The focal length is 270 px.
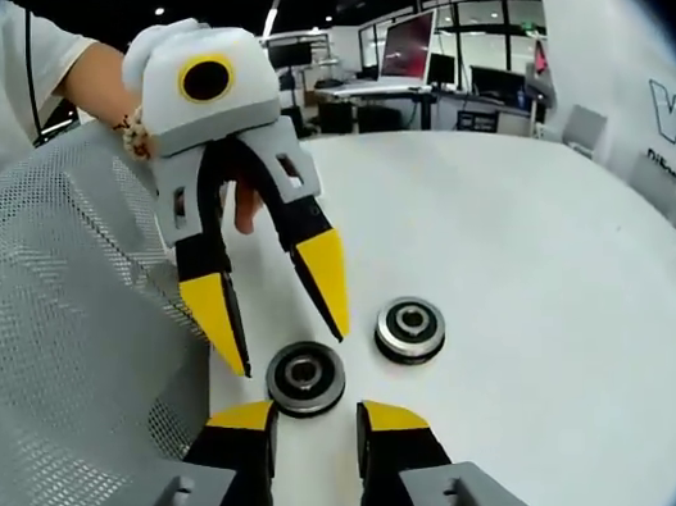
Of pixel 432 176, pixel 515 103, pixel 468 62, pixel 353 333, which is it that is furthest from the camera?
pixel 468 62

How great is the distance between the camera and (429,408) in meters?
0.126

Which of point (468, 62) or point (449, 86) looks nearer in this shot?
point (449, 86)

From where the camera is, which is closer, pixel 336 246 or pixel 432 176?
pixel 336 246

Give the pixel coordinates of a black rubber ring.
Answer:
(275, 381)

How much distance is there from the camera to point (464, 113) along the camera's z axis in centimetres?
174.9

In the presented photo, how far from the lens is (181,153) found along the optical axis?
0.131m

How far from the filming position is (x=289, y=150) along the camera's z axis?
5.60 inches

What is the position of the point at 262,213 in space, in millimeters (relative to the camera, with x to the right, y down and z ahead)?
(-88, -47, 307)

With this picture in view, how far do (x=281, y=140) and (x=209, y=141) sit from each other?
42 millimetres

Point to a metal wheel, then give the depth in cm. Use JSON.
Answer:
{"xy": [307, 378], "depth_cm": 12.8}

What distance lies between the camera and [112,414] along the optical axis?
0.089 m

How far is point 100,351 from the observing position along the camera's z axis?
10.8 centimetres

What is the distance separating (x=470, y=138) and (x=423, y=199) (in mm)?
424

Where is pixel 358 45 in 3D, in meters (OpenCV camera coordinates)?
(0.489, -4.117, 4.202)

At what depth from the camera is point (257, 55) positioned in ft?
0.354

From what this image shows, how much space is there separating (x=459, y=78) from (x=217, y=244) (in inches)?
157.94

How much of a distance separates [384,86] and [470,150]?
11.31 inches

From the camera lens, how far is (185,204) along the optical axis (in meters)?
0.122
